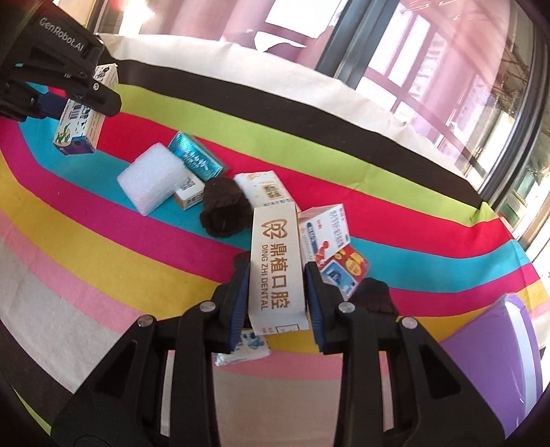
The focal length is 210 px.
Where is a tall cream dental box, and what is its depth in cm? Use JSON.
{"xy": [277, 265], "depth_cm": 10.9}
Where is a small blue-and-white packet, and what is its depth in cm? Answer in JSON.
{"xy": [242, 351], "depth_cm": 10.8}
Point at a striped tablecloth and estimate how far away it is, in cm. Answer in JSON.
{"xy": [103, 241], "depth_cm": 13.1}
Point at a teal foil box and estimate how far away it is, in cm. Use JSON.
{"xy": [194, 156], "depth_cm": 21.0}
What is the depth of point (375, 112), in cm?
23.6
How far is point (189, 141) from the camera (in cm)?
20.8
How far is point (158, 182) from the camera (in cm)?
16.9
